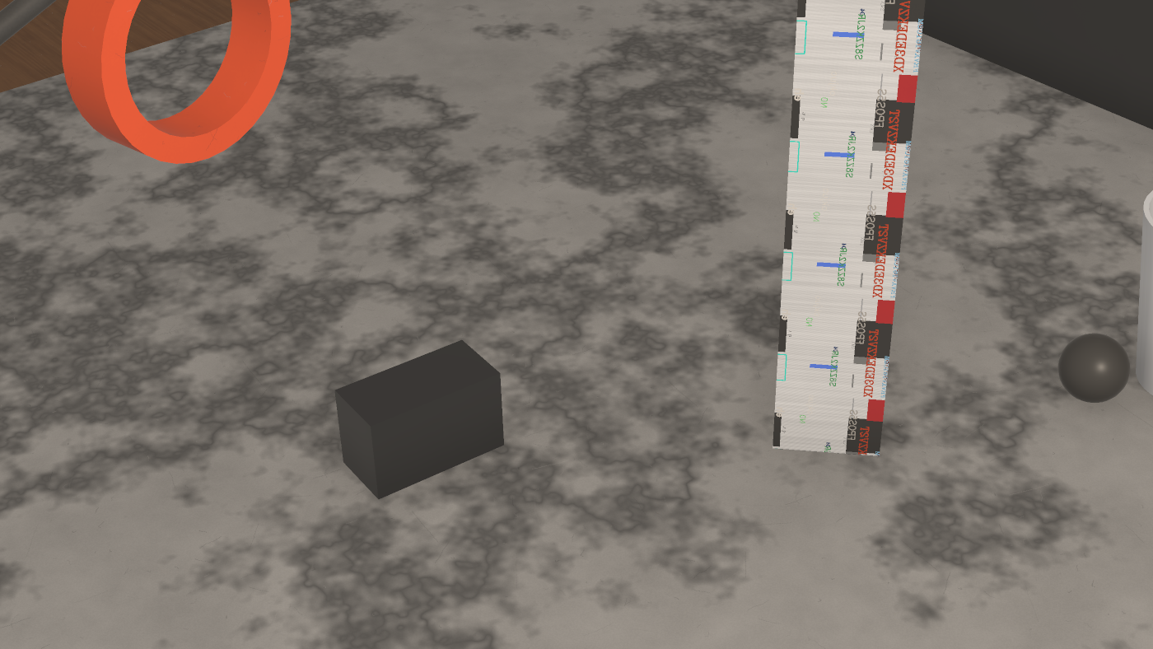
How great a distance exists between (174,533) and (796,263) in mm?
357

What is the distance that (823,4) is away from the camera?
2.646 ft

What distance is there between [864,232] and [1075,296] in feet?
0.883

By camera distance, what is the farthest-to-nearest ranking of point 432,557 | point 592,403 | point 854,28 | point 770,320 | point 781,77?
point 781,77 > point 770,320 > point 592,403 > point 432,557 > point 854,28

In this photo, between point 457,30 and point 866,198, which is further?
point 457,30

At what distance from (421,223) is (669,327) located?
0.209 m

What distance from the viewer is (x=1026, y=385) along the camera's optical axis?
3.291ft

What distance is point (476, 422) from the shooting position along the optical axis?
0.945 m

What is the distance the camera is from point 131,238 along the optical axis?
1.161 metres

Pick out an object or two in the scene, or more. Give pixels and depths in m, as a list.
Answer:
- block [420,417]: 0.918 m

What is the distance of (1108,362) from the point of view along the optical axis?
0.962 m

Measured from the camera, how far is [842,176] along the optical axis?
0.856 metres

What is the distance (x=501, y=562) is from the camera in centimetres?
88.5

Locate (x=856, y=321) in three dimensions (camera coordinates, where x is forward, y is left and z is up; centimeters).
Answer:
(90.3, -14.7, 0.2)

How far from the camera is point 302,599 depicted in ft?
2.838

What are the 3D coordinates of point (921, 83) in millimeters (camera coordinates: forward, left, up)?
(1331, -268, 187)

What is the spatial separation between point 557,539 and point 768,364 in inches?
7.83

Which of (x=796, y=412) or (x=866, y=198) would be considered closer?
(x=866, y=198)
